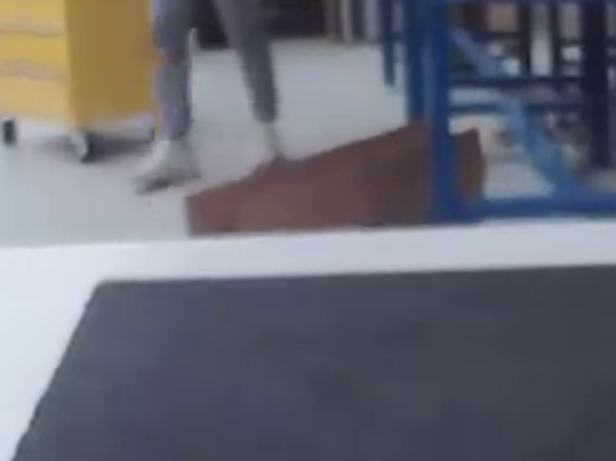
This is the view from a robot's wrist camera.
lens-to-spot at [326, 429] distance:
0.7 m
distance camera to the spot at [305, 143]:
4.7 m
the spot at [553, 195]/the spot at [111, 99] farther from lens:
The spot at [111, 99]
the spot at [24, 113] depth:
4.7 m
the spot at [24, 83] z-depth:
4.7 m
the spot at [551, 87] range from camera:
4.6 m
